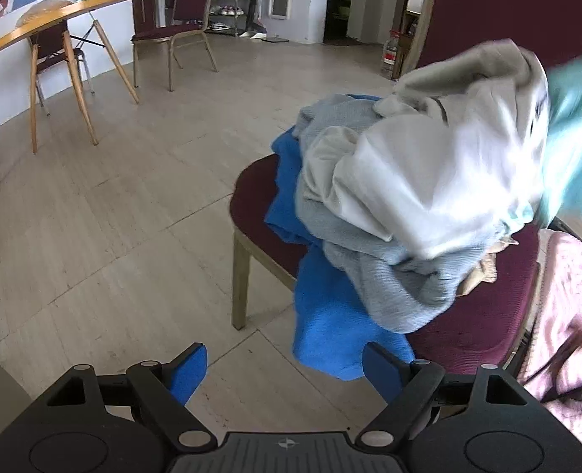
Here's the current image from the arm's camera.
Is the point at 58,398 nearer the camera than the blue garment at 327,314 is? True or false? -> true
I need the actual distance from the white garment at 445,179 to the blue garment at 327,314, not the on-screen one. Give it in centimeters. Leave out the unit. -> 15
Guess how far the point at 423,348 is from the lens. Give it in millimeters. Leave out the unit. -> 253
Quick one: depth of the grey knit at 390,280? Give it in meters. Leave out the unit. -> 0.22
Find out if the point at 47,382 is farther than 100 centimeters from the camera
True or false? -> false
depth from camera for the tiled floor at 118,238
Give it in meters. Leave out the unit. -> 0.91
